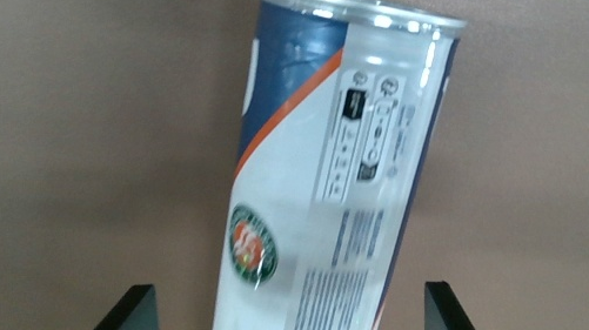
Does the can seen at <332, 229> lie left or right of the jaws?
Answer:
Right
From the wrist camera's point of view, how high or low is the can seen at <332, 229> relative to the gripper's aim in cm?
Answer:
2.8 cm up
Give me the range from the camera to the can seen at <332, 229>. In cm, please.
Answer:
14.7 cm
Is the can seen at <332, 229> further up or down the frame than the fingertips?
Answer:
Up
